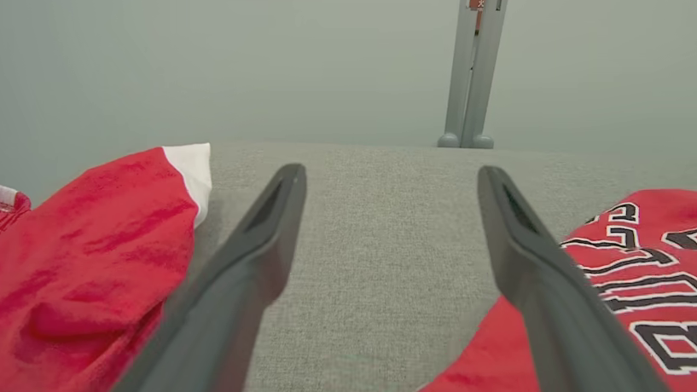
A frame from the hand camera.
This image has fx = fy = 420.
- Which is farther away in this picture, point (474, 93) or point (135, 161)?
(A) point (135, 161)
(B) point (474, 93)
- B
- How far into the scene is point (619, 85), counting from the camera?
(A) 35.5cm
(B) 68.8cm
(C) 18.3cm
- B
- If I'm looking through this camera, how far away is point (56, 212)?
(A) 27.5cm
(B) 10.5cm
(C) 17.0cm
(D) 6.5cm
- A
